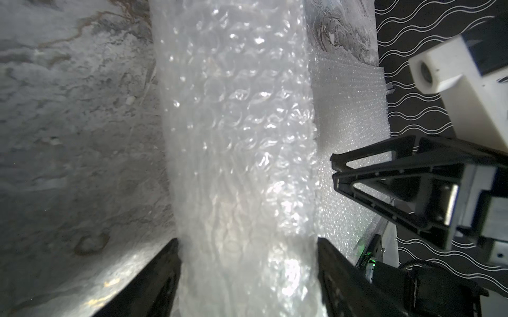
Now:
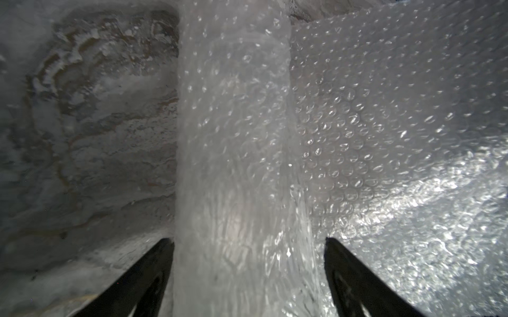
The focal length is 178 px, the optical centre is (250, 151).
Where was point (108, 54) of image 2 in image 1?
out of view
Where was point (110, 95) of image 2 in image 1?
out of view
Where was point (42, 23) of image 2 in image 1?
out of view
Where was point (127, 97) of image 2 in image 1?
out of view
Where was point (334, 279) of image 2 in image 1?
on the gripper
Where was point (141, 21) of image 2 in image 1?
out of view
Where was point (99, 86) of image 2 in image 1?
out of view
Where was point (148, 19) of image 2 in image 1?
out of view
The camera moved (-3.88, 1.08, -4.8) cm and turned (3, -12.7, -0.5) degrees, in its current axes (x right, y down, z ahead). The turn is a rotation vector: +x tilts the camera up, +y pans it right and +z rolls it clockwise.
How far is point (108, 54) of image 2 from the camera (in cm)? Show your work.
Same point in image 1: out of view, so can't triangulate
Depth by eye ≈ 12.3 cm
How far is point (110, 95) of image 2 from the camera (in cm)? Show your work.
Same point in image 1: out of view, so can't triangulate
Depth by eye ≈ 12.3 cm
